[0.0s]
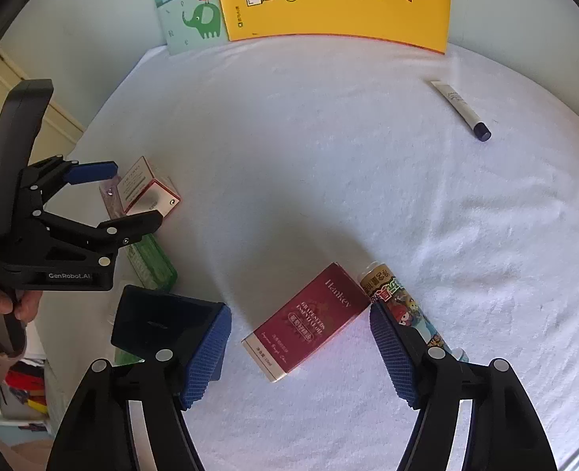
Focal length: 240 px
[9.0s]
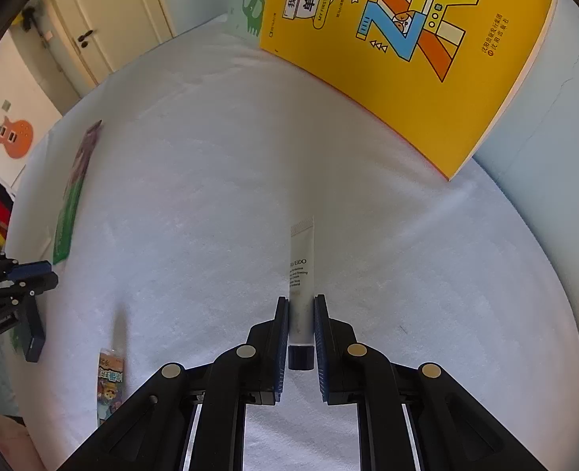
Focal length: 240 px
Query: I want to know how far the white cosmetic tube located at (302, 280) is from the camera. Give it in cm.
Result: 12.6
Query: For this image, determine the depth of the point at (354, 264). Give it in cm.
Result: 14.5
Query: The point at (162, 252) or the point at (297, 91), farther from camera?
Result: point at (297, 91)
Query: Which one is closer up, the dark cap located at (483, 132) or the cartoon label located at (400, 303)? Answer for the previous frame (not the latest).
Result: cartoon label
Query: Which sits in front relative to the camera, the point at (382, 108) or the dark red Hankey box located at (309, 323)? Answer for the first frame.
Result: dark red Hankey box located at (309, 323)
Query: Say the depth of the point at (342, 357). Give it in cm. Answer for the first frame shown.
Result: 12.6
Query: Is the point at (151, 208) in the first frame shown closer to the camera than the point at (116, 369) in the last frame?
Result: No.
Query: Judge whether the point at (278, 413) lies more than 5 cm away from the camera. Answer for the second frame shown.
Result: Yes.
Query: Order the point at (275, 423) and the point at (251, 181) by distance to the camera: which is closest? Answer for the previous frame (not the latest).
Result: point at (275, 423)
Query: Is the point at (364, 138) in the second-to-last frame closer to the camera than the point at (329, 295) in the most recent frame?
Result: No.
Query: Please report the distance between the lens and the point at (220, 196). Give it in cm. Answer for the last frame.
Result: 17.6
